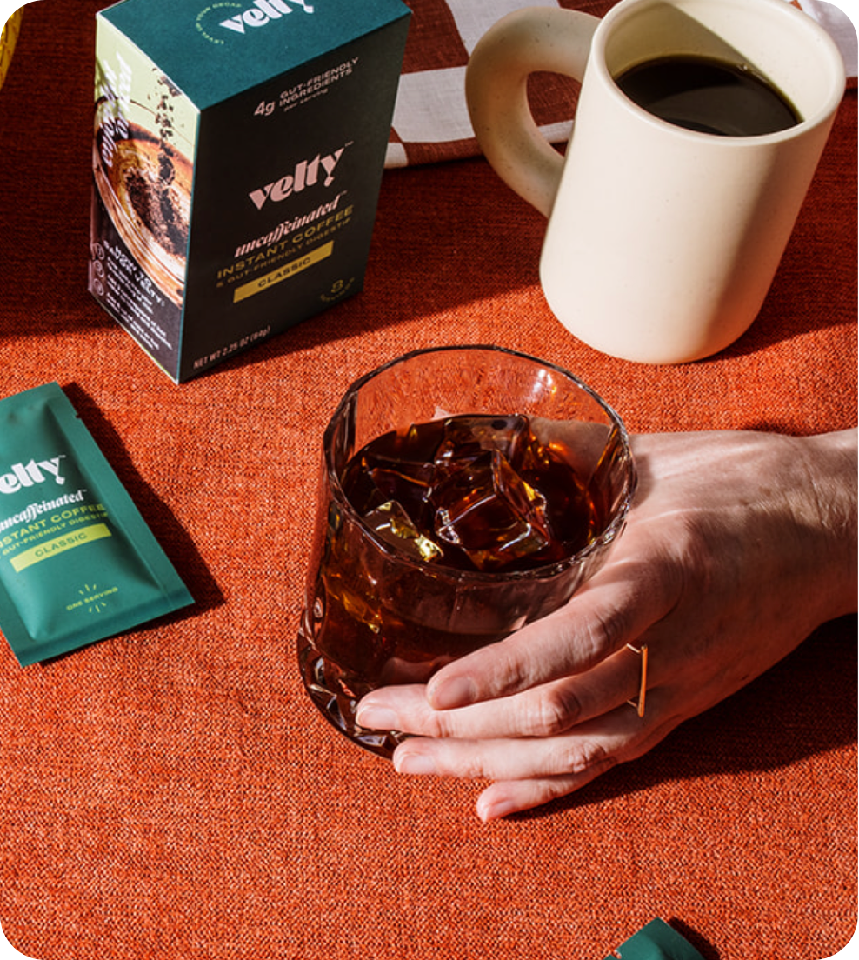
How wide is the faceted glass rim, for grasping purposes?
1: 14.9 cm 2: 52.6 cm 3: 7.9 cm 4: 28.0 cm
Answer: 3
which is bigger between the glass tumbler and the ice cube located at [489, 510]
1: the glass tumbler 2: the ice cube
Answer: 1
please estimate depth for the glass tumbler
1: 40.9 cm 2: 72.2 cm
Answer: 1
What's the mug handle's width?
1: 3.7 cm 2: 6.0 cm 3: 9.6 cm
Answer: 1
Ignore everything else; how wide is the ice cube located at [489, 510], in centimeters?
Answer: 2.5 cm.
